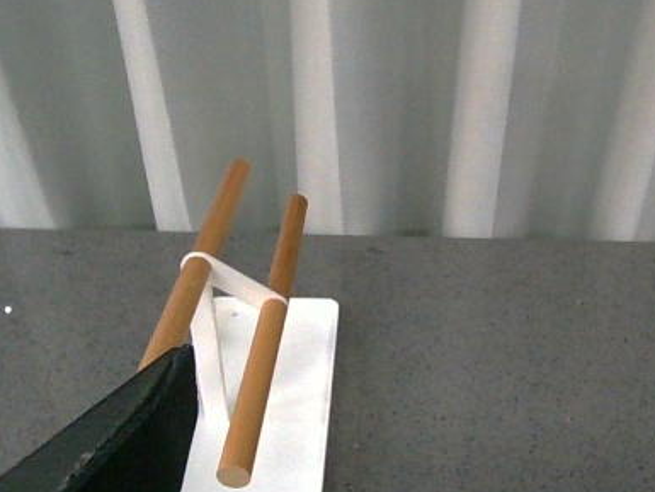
From where the picture was taken, the spot at pixel (455,143) is about 25 in away.
The spot at pixel (232,450) and the spot at pixel (455,143) sit about 16 in from each other.
Of the spot at pixel (232,450) and the spot at pixel (506,397), the camera is farther from the spot at pixel (506,397).
Looking through the camera, the spot at pixel (400,147) is about 26 in away.
The spot at pixel (150,126) is at a depth of 25 in.
The camera sees the spot at pixel (550,314) at a depth of 22 in.
